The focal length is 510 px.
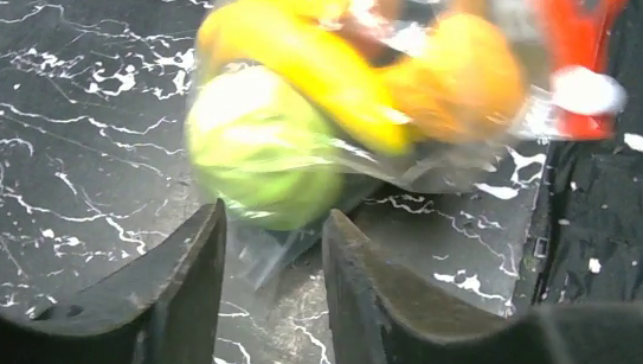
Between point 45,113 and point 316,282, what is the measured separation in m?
0.262

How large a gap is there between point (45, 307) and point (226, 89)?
7.45 inches

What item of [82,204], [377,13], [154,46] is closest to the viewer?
[377,13]

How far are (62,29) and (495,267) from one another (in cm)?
40.2

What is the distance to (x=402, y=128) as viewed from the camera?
237 mm

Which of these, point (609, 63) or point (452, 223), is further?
point (609, 63)

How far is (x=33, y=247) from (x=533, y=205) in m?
0.340

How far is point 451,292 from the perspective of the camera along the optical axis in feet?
0.298

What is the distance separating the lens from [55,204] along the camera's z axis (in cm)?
36.4

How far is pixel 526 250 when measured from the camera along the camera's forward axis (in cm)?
32.3

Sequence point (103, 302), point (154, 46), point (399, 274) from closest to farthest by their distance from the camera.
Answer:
1. point (103, 302)
2. point (399, 274)
3. point (154, 46)

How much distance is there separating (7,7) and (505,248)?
47.4 cm

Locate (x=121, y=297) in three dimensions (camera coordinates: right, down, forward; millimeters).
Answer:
(-35, 20, 89)

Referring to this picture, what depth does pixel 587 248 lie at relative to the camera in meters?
0.321

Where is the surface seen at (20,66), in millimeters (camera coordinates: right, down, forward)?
(-263, -100, 421)

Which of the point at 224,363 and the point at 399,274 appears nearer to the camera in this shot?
the point at 399,274

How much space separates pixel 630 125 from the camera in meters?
0.350

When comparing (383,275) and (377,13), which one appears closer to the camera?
(383,275)

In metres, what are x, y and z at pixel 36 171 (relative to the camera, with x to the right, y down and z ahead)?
(-0.220, -0.008, 0.376)

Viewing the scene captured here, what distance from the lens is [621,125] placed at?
35.0 cm

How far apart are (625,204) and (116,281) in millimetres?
325

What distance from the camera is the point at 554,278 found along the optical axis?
317mm

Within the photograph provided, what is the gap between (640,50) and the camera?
0.371 m
